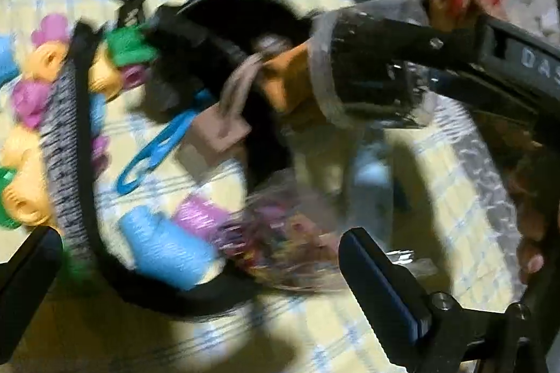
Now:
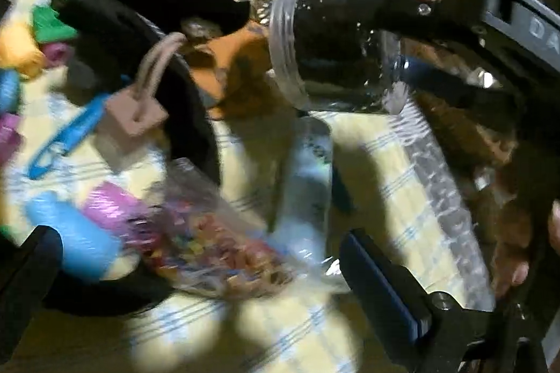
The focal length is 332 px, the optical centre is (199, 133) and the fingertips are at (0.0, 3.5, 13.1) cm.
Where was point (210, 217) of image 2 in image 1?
[302, 219]
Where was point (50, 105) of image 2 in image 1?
[131, 125]
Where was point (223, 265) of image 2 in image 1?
[310, 259]
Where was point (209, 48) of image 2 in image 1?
[275, 63]
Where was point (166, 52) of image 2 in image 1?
[249, 73]
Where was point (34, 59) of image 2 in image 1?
[113, 81]
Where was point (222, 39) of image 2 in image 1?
[286, 53]
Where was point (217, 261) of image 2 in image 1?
[305, 255]
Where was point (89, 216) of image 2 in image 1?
[182, 225]
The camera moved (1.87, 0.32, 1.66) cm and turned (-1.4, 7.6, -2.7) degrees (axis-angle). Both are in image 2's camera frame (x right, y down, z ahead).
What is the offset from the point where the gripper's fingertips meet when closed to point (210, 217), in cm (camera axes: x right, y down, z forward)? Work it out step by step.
Same point in image 1: (302, 219)
Lens distortion: too large to triangulate
Depth by eye ~ 11.3 cm
Right of the camera = (x - centre x) * depth / focal length = (210 - 199) * 11.3 / 332 = 0.4 cm
Down from the camera = (y - centre y) * depth / focal length = (217 - 133) * 11.3 / 332 = 2.9 cm
Offset = (right, down, depth) - fingertips = (0.4, 2.9, 11.3) - (0.0, 3.5, 13.1) = (0.4, -0.6, -1.8) cm
Is that point where the fingertips would close? maybe
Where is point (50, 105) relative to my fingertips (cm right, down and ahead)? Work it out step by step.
Same point in image 1: (131, 125)
Lens distortion: too large to triangulate
Depth by eye ~ 18.6 cm
Right of the camera ~ -9.0 cm
Down from the camera ~ -1.7 cm
Offset = (right, down, depth) - fingertips = (-9.0, -1.7, 18.6) - (0.0, 3.5, 13.1) = (-9.0, -5.2, 5.5) cm
Is that point where the fingertips would close? no
